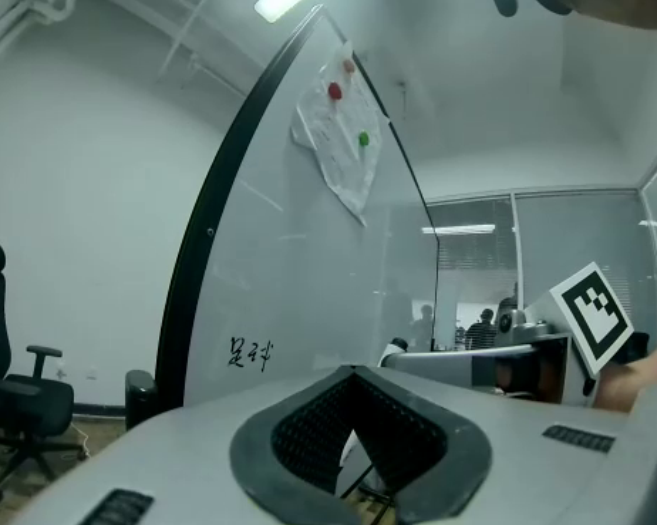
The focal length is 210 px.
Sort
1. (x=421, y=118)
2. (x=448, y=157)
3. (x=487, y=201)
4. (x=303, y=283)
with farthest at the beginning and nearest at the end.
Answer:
(x=421, y=118) > (x=448, y=157) > (x=487, y=201) > (x=303, y=283)

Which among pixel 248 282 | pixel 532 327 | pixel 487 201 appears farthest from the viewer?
pixel 487 201

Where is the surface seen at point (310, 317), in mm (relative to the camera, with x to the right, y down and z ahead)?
(-22, 67, 255)

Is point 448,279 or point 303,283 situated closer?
point 303,283

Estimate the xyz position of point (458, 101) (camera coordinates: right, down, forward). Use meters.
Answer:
(1.506, -1.931, 1.917)

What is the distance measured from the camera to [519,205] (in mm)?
1419

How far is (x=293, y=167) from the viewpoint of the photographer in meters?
0.23

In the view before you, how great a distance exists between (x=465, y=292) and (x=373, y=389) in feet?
6.13

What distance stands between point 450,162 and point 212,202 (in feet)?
7.95

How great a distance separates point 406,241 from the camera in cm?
58.4

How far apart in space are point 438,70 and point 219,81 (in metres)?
2.37

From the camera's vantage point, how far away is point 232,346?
171 mm

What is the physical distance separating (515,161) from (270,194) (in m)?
2.44

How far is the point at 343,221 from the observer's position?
311 millimetres

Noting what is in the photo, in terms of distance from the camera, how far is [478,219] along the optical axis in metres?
1.63

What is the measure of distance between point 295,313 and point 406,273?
43.8cm

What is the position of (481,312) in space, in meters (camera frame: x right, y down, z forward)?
(1.219, 0.407, 1.455)

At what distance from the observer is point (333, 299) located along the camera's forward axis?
29.3cm

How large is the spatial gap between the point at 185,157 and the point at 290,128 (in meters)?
2.13

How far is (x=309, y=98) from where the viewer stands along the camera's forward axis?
240mm

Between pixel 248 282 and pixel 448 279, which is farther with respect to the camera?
pixel 448 279

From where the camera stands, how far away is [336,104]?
291 mm

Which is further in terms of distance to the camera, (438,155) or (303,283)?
(438,155)
